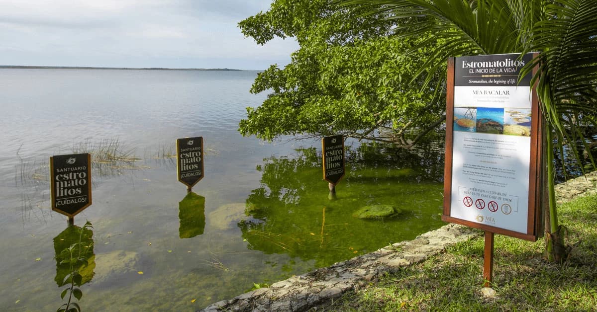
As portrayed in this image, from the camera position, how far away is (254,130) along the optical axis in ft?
41.8

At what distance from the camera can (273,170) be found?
14.2 m

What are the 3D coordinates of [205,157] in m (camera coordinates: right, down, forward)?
(-3.60, 0.05, 16.20)

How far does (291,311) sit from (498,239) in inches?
123

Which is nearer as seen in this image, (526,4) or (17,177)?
(526,4)

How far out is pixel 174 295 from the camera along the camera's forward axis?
19.0 ft

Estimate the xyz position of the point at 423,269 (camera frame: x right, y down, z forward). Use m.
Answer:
(1.41, 1.28, 4.73)

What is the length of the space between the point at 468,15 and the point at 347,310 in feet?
10.2

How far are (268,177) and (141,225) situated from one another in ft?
16.6

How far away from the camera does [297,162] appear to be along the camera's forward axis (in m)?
15.2

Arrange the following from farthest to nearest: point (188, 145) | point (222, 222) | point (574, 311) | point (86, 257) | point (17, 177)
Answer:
point (17, 177) → point (188, 145) → point (222, 222) → point (86, 257) → point (574, 311)

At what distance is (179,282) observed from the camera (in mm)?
6188

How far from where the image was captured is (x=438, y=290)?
4.14m

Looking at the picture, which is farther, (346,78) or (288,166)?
(288,166)

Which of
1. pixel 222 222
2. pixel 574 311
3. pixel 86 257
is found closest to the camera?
pixel 574 311

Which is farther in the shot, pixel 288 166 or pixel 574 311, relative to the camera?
pixel 288 166

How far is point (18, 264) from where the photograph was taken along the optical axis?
7.02 meters

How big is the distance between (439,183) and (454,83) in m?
8.15

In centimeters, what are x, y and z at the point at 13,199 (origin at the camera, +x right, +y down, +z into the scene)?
(-731, 112, 1072)

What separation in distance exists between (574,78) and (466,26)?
3.76 feet

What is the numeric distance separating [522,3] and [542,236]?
87.8 inches

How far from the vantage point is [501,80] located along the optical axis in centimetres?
381

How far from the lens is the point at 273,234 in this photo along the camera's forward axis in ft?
26.6
